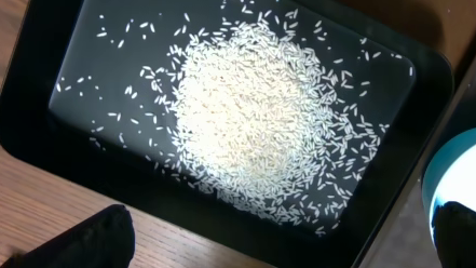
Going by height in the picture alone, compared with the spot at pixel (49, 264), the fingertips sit higher.
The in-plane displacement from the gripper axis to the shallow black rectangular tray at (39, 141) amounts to 181 mm left and 71 mm down.
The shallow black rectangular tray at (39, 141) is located 244 mm from the end effector's fingertips.
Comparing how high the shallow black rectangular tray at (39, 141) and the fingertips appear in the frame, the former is higher.
